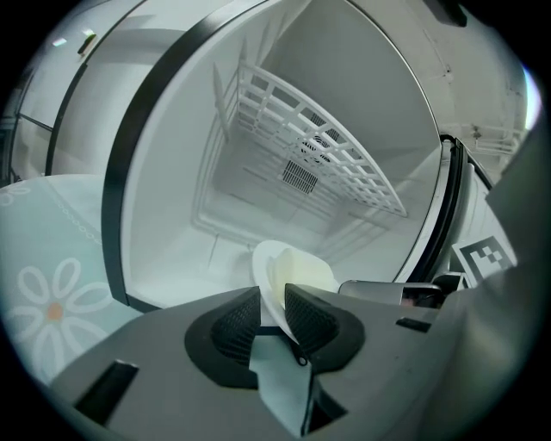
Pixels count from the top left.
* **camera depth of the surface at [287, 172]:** 0.28 meters
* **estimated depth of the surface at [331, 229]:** 0.36 meters
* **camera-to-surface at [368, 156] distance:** 0.13 meters
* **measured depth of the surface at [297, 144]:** 0.19 meters
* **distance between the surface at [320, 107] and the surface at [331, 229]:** 0.32 meters
